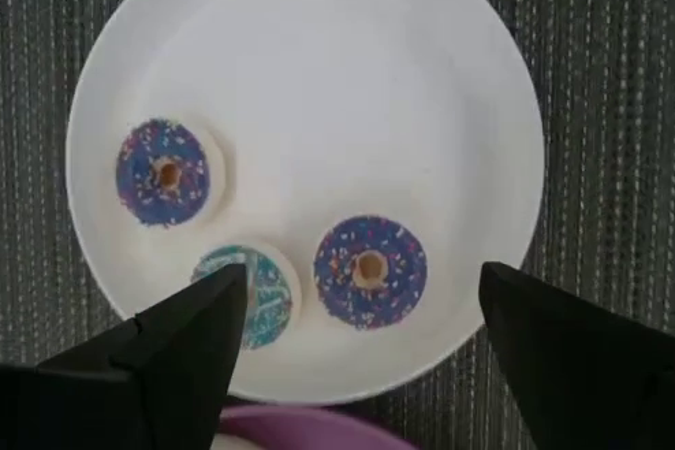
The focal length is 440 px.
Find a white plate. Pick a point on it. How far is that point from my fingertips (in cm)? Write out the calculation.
Where the fingertips would meet: at (368, 286), depth ≈ 11.0 cm
White plate: at (461, 136), depth ≈ 18.6 cm
Ahead = object depth − fingertip depth = 18.6 − 11.0 = 7.6 cm
Right of the fingertips ≈ 4.6 cm
Down from the fingertips ≈ -5.0 cm
Total distance = √(ahead² + right² + down²) = √(7.6² + 4.6² + (-5.0)²) = 10.2 cm
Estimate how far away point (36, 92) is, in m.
0.216
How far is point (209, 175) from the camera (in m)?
0.185
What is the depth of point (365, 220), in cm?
17.7
